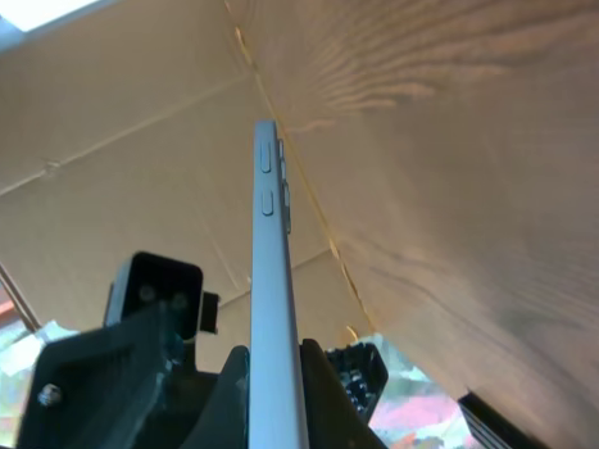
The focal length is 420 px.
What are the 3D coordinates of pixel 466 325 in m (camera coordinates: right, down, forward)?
(0.179, 0.109, 0.469)

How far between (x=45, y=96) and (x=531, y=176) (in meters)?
0.77

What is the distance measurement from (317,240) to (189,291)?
0.67 meters

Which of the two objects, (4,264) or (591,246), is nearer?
(591,246)

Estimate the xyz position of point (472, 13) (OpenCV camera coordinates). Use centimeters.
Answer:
(10.0, -12.3, 24.9)

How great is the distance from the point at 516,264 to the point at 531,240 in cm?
3.5

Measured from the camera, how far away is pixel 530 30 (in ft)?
0.72

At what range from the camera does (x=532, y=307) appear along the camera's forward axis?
34.0cm

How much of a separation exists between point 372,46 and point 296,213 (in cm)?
50.9

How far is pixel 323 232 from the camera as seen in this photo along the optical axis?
2.858ft

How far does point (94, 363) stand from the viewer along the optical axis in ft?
0.42

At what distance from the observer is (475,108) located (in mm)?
286

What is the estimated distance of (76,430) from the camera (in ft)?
0.40

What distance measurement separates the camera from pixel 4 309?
0.75 meters

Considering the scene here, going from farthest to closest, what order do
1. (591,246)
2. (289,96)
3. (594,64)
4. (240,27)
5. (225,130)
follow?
(225,130), (240,27), (289,96), (591,246), (594,64)

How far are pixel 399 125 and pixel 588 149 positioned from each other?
0.18m

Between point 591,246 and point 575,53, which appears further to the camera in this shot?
point 591,246

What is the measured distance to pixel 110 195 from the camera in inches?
30.08

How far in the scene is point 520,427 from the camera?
473mm

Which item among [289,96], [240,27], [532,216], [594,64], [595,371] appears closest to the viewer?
[594,64]

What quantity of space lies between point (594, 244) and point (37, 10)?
825mm

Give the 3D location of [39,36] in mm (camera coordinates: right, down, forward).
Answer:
(-463, -335, 693)

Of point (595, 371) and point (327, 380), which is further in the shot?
point (595, 371)
